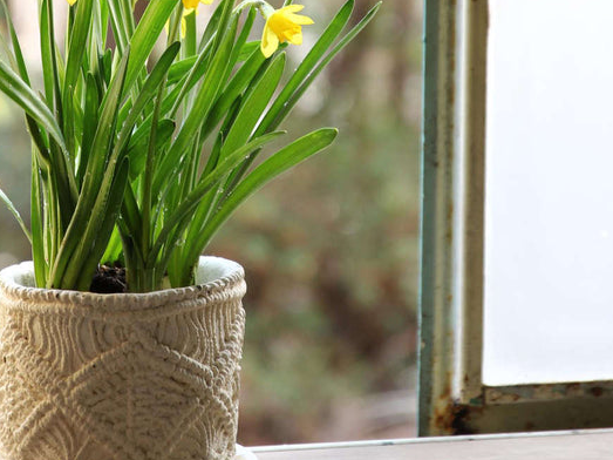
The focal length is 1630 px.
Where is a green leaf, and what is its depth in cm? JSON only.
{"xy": [264, 177], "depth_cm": 83.7}
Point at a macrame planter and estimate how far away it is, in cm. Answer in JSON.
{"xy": [120, 381], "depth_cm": 80.0}
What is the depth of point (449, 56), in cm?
99.4
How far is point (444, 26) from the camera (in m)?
0.992
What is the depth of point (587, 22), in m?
1.026
